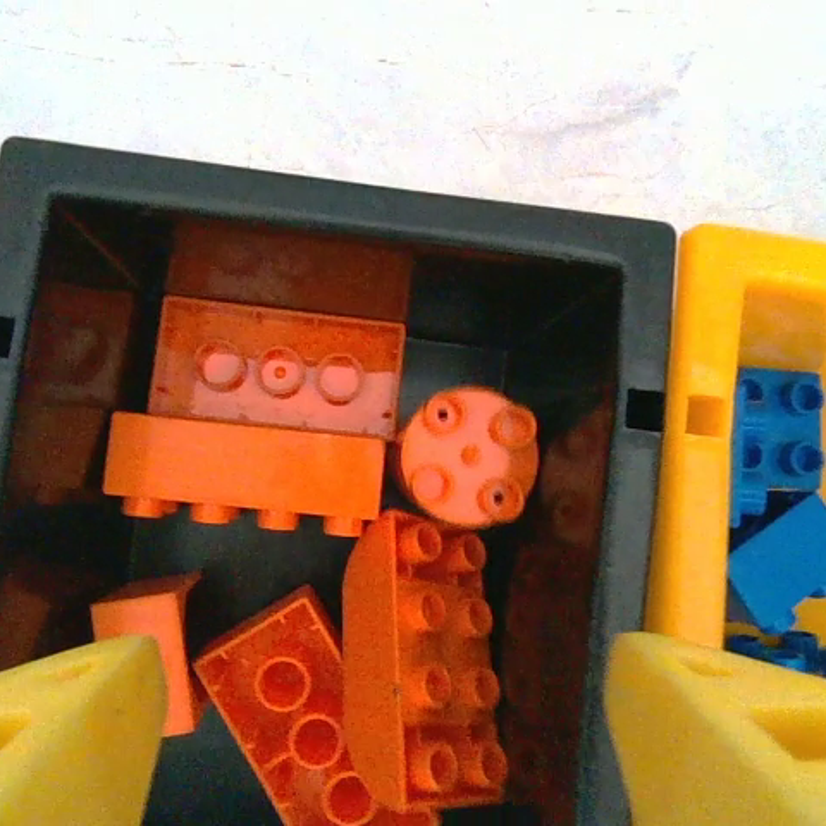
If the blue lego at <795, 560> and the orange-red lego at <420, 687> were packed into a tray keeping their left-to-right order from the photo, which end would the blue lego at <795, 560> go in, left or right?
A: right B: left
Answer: A
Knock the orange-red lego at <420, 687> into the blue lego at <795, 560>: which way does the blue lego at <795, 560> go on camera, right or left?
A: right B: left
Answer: A
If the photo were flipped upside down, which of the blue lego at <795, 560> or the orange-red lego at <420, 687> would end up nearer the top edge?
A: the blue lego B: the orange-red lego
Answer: B
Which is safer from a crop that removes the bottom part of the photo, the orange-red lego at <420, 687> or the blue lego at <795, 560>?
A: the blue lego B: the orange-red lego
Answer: A
